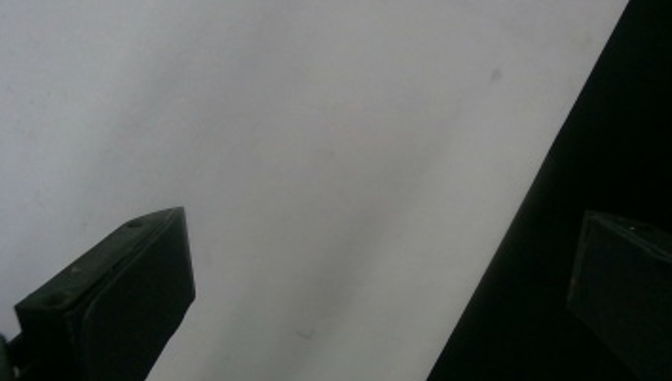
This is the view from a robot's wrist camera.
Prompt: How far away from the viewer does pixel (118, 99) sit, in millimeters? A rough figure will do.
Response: 174

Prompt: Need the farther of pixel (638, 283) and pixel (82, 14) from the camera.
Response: pixel (82, 14)

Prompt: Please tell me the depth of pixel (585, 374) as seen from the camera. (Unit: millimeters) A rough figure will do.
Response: 200

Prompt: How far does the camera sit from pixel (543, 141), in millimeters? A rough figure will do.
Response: 193

